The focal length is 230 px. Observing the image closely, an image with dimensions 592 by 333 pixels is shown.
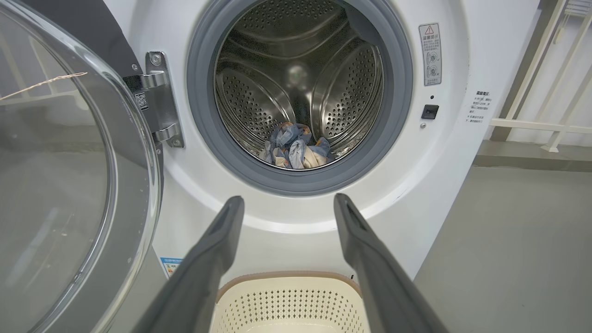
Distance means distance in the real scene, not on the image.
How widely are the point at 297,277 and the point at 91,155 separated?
386 mm

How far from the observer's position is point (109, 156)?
226 mm

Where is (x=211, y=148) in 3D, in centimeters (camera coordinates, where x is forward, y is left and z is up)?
(35.6, 13.2, 2.3)

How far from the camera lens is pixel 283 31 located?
0.548 meters

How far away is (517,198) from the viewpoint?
936mm

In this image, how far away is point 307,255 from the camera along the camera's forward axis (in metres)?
0.461

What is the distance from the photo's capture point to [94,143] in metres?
0.214

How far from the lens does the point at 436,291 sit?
0.555m

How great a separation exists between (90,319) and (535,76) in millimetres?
1799

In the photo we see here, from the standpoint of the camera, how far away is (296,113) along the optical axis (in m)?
0.672

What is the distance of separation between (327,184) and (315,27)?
1.272 feet

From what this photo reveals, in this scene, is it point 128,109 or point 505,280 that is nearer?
point 128,109

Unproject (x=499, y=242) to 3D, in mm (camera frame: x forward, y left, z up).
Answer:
(706, -675, -259)

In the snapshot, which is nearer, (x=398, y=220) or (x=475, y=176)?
(x=398, y=220)

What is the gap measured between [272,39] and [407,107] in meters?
0.398

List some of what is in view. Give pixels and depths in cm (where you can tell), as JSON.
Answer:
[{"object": "drum", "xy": [296, 70], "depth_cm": 61.7}, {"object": "washing machine door", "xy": [55, 184]}]

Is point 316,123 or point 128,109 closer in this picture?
point 128,109

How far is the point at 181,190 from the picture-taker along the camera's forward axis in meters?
0.376
